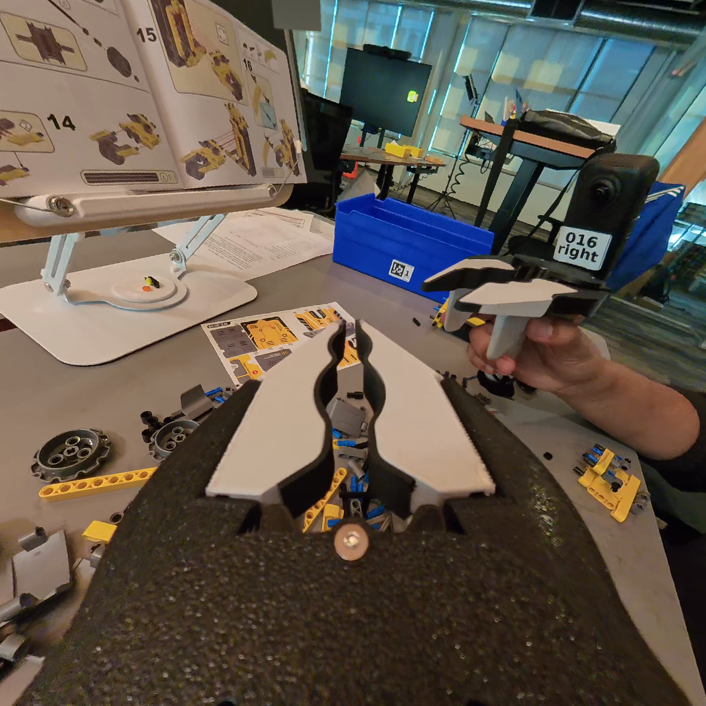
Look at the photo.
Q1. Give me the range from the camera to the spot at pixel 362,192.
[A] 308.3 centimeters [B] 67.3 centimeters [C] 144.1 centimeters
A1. [A] 308.3 centimeters

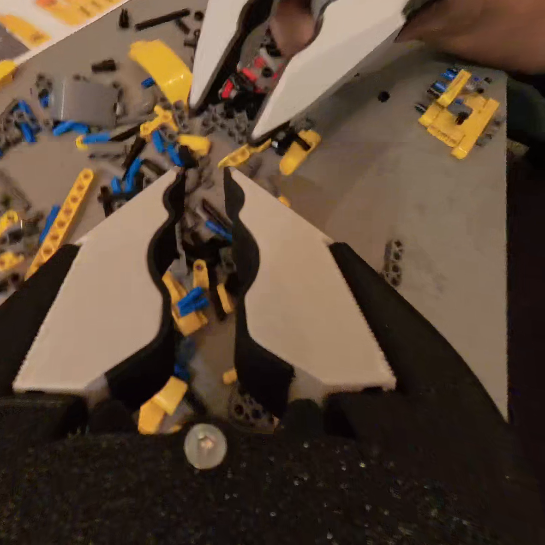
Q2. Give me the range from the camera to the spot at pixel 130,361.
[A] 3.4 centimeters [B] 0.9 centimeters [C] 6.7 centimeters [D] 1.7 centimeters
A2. [C] 6.7 centimeters

